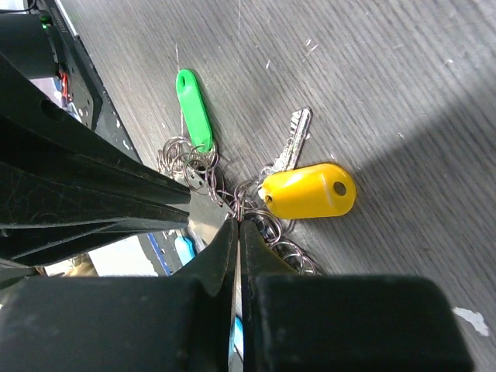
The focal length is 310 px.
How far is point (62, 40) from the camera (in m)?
0.307
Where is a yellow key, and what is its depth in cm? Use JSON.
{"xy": [321, 190], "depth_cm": 11.8}
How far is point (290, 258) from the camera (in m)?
0.154
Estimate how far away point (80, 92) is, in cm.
31.5
